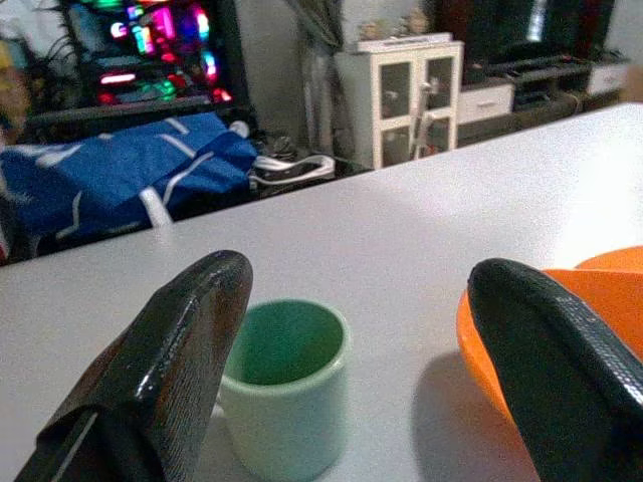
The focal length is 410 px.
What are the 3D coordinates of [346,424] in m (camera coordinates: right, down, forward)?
(0.013, 0.115, 0.260)

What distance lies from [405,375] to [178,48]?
40.19 inches

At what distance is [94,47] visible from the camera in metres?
0.93

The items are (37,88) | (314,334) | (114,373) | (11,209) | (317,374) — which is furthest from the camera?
(37,88)

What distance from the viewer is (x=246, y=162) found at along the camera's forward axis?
74.0 cm

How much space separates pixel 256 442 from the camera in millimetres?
235

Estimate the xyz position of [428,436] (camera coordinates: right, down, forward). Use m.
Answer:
(0.067, 0.125, 0.265)

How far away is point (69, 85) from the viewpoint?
3.105 feet

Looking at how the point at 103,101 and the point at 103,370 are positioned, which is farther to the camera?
the point at 103,101

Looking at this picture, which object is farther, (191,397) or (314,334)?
(314,334)

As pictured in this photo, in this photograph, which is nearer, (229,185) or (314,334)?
(314,334)

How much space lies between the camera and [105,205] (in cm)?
55.7

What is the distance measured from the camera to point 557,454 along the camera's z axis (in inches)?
2.78

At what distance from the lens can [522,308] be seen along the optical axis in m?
0.08

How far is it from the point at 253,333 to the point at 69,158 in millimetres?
449

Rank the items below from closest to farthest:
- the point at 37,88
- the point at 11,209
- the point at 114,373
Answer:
the point at 114,373, the point at 11,209, the point at 37,88

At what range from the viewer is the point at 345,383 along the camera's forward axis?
0.24 metres

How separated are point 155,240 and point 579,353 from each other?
0.57m

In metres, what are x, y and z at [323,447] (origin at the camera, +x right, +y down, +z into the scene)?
(-0.001, 0.123, 0.246)

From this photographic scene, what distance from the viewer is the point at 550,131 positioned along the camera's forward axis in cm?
92.1

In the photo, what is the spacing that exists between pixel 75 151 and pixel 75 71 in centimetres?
50.3

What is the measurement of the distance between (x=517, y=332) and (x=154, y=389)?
6.7 centimetres

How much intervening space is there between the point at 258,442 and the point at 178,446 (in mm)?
188
